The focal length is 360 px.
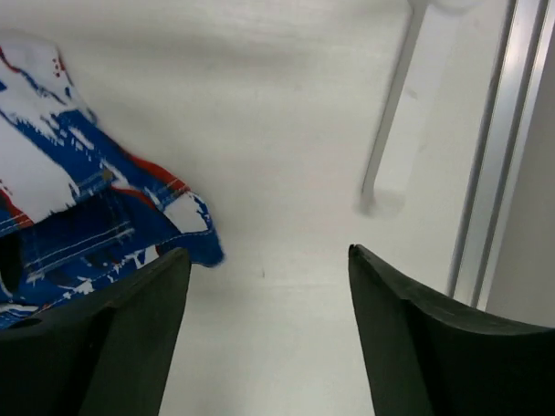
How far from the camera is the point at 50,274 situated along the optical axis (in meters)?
0.224

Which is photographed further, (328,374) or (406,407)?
(328,374)

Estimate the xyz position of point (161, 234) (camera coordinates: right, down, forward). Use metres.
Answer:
(-0.073, 0.016, 0.227)

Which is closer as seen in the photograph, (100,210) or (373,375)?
(373,375)

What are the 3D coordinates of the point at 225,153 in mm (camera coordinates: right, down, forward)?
(-42, -43, 289)

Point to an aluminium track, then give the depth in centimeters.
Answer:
[498, 150], 32.8 centimeters

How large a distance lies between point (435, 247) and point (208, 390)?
256mm

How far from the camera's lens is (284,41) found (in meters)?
0.272

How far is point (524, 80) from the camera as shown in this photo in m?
0.316

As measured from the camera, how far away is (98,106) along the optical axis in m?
0.269

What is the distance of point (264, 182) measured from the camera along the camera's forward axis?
299mm

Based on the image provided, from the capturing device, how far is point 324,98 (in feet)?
0.940

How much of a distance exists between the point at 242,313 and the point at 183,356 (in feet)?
0.226

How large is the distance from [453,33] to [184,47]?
0.662 feet

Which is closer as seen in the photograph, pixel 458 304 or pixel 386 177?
pixel 458 304

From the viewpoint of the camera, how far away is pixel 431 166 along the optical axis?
312mm

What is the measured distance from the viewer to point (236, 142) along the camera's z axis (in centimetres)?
28.8

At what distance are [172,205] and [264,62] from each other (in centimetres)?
13.2
